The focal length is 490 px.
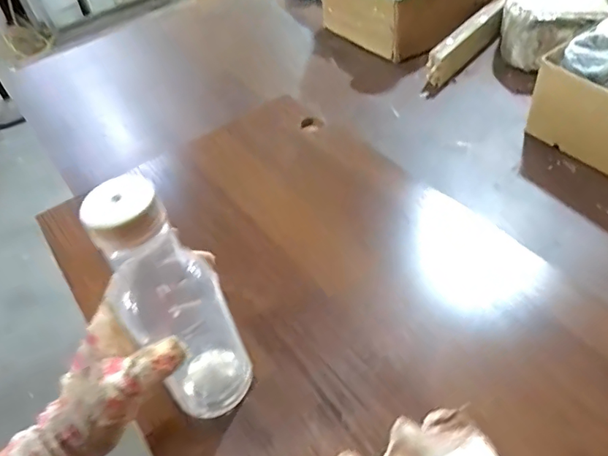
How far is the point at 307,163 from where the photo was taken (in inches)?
25.89

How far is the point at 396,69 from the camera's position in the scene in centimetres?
92.9

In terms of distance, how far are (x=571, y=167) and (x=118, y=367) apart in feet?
2.123

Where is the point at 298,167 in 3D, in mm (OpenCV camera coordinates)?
(-7, -81, 658)

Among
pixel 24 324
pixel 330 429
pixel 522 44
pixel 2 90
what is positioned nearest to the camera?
pixel 330 429

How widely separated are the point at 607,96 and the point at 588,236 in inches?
7.22

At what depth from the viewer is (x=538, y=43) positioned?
807 mm

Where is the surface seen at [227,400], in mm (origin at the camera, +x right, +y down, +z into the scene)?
(-60, 136, 388)

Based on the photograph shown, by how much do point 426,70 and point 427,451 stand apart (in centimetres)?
68.8

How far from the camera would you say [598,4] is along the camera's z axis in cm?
83.1

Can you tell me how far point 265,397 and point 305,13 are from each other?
95.0 centimetres

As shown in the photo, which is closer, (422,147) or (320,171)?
(320,171)

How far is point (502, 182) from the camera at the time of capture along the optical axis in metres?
0.692

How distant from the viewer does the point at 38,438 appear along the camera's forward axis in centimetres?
31.0

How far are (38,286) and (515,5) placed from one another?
1.806m

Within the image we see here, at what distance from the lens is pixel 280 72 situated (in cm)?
120.9

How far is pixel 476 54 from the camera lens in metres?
0.916

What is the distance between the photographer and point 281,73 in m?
1.208

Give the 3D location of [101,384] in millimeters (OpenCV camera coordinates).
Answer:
(-124, 96, 304)

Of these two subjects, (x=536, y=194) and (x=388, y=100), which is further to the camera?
(x=388, y=100)

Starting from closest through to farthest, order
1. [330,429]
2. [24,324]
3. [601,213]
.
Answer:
[330,429], [601,213], [24,324]

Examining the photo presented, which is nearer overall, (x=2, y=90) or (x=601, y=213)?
(x=601, y=213)

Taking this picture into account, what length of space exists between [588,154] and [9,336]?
6.463ft
